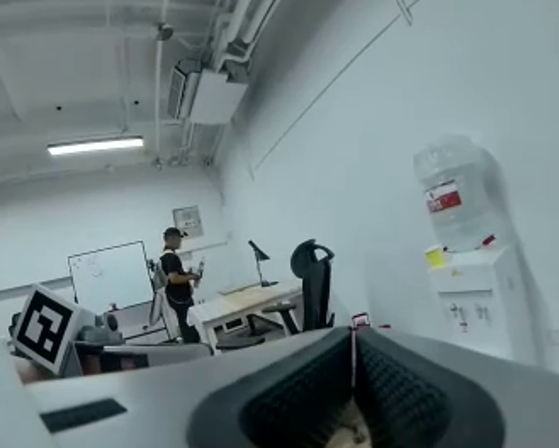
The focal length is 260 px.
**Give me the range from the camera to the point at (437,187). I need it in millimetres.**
It's about 847 millimetres away.

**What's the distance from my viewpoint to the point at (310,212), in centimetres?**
It's roughly 222 centimetres from the lens.

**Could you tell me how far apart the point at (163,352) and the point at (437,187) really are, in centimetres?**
Around 97 centimetres, point to point.

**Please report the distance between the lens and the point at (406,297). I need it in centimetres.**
Around 141 centimetres.

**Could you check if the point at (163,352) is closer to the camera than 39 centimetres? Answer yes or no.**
yes

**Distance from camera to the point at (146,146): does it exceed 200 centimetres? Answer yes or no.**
yes

